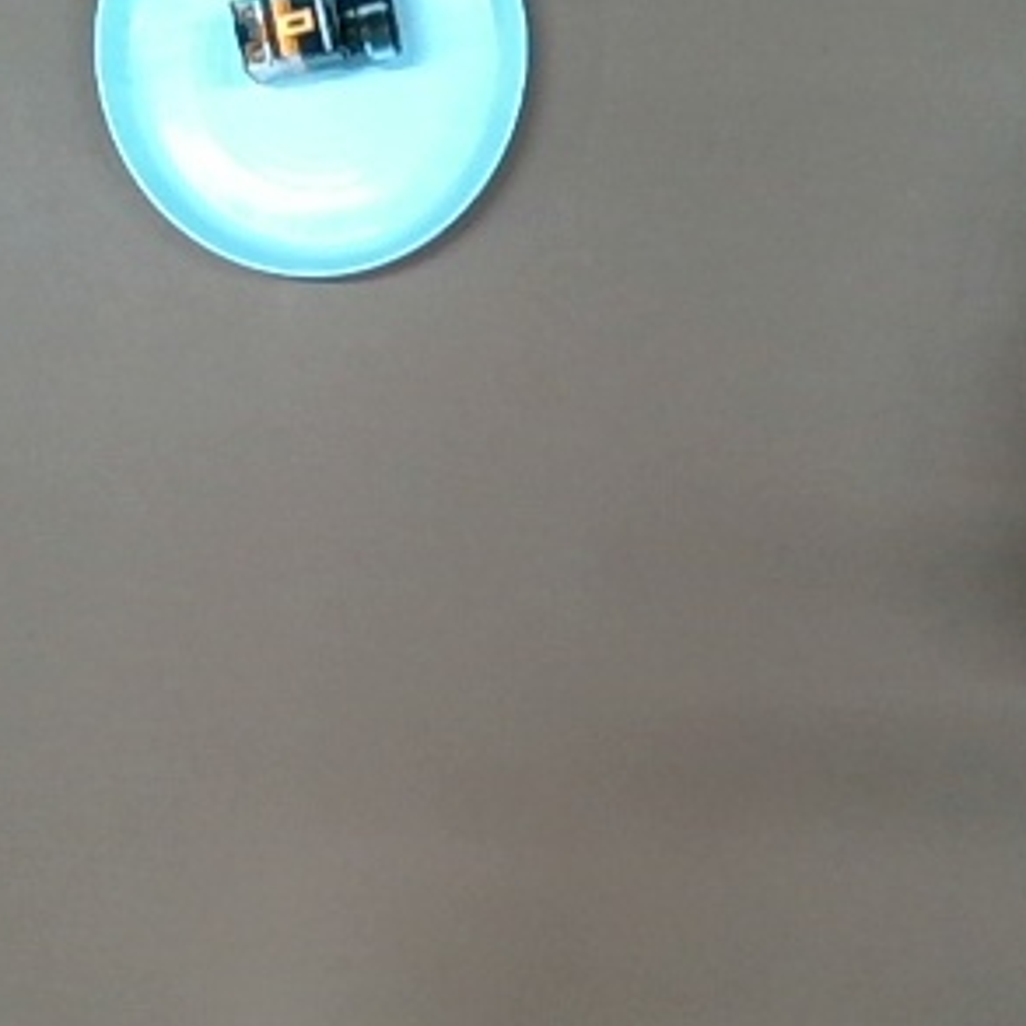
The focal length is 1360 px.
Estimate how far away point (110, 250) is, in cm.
61.2
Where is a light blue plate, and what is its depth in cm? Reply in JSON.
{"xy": [323, 176], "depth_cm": 59.7}
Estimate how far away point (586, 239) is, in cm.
60.3
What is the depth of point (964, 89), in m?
0.583
